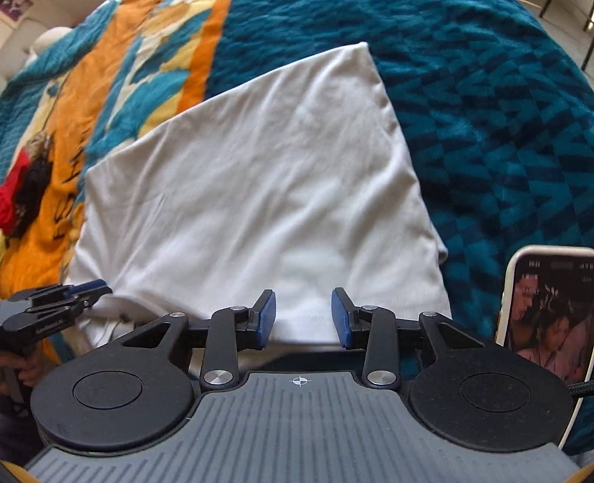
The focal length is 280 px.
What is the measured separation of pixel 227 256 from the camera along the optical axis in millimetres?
227

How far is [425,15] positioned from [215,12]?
14.55 inches

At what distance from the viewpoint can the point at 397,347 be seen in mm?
70

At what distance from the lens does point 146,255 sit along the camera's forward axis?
262 mm

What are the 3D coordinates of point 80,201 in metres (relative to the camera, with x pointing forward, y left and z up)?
(0.375, 0.401, 0.061)

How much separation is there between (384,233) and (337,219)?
36mm

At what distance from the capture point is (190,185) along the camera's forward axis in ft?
0.883

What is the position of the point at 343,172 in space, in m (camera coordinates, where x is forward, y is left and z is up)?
(0.206, -0.031, 0.047)

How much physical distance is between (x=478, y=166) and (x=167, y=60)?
1.592ft

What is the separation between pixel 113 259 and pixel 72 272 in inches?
4.13

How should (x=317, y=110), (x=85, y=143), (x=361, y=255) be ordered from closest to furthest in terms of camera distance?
1. (x=361, y=255)
2. (x=317, y=110)
3. (x=85, y=143)

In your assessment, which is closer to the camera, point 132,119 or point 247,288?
point 247,288

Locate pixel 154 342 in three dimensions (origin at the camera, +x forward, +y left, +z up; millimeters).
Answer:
(74, 47, -34)

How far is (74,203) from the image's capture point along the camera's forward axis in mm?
383

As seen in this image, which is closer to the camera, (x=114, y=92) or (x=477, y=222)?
(x=477, y=222)

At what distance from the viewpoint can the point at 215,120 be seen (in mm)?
280

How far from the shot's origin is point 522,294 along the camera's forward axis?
13.8 centimetres

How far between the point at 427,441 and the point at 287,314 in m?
0.151

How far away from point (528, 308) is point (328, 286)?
0.142m

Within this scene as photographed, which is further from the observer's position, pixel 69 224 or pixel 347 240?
pixel 69 224

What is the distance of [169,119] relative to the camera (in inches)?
12.53

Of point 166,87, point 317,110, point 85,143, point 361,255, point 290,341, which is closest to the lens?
point 290,341

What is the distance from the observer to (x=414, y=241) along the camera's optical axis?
0.569ft
